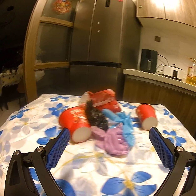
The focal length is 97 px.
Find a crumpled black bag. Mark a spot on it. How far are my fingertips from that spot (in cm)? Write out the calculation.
Where the fingertips would meet: at (109, 127), depth ≈ 13.1 cm
Crumpled black bag: at (96, 118), depth ≈ 24.6 cm
Ahead = object depth - fingertip depth = 24.6 - 13.1 = 11.5 cm
Right of the fingertips ≈ -3.2 cm
Down from the fingertips ≈ 0.6 cm
Straight-line distance = sqrt(ahead^2 + right^2 + down^2) = sqrt(11.5^2 + (-3.2)^2 + 0.6^2) = 12.0 cm
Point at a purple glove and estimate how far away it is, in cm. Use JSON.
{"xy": [114, 143], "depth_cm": 19.6}
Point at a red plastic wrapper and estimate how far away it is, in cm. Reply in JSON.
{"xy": [105, 100], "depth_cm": 33.1}
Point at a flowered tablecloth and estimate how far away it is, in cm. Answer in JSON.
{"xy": [82, 162], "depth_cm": 16.2}
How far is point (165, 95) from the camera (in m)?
0.801
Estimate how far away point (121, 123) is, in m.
0.257
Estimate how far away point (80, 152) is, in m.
0.187
